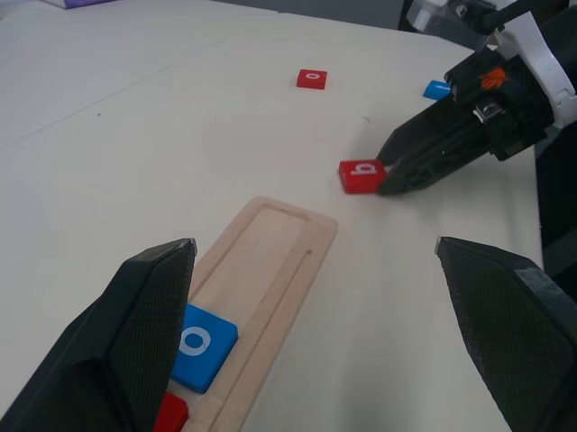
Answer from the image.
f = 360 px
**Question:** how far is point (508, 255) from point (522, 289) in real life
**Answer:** Best guess: 1.3 cm.

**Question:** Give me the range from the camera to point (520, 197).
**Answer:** Point (520, 197) sits about 25.9 cm away.

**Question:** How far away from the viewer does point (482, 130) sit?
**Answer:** Roughly 20.4 cm from the viewpoint.

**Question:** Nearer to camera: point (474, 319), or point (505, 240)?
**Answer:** That's point (474, 319).

